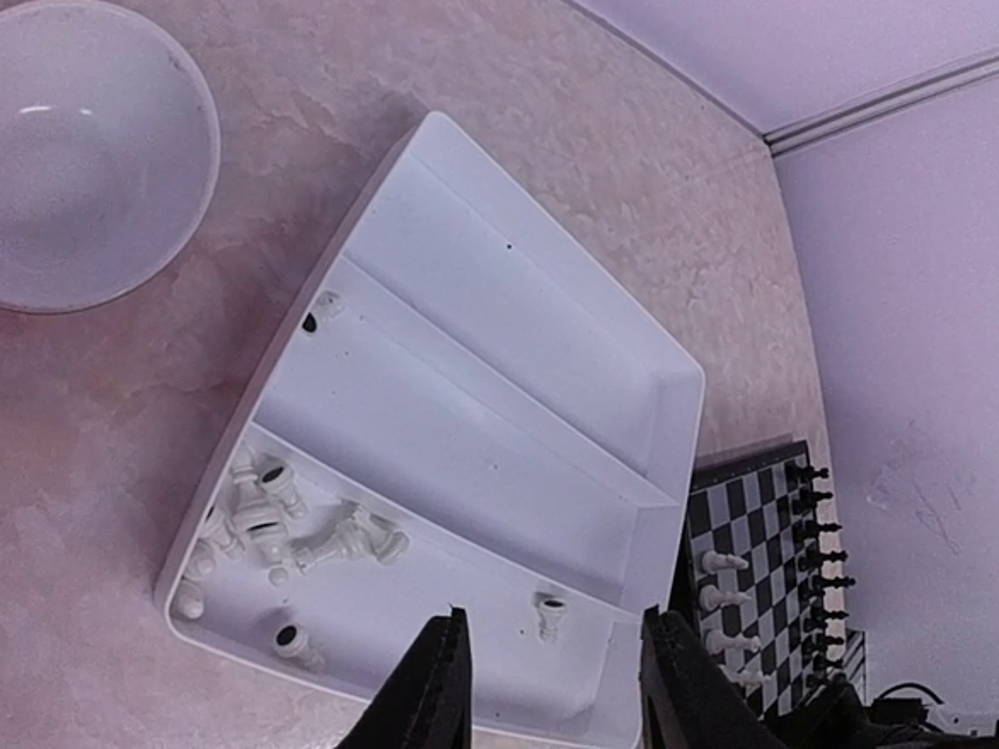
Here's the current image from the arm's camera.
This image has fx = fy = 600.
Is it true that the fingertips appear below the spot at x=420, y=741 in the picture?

no

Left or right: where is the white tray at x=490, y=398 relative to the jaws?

left

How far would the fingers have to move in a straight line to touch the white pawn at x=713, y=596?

13.9 inches

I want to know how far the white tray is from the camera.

12.4 inches

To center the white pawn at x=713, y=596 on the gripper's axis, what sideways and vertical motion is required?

right by 4.7 inches and down by 10.0 inches

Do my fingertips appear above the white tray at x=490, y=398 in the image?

no

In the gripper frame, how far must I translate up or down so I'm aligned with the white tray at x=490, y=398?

down by 3.1 inches

